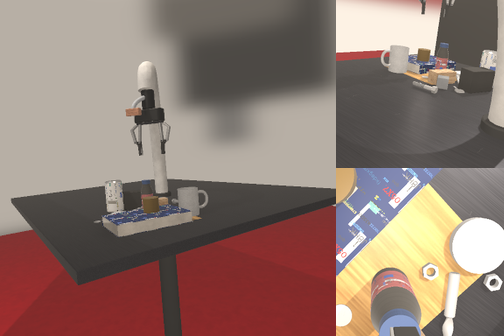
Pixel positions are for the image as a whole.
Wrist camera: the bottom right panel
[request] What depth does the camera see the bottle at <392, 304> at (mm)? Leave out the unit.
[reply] 248
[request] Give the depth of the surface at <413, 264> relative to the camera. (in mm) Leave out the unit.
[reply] 350
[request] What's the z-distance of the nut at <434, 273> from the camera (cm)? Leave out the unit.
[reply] 34.8
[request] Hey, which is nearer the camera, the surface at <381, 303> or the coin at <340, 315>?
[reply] surface at <381, 303>
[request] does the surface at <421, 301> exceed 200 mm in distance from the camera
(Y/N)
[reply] Y
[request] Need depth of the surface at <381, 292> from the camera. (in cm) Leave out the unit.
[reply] 26.8
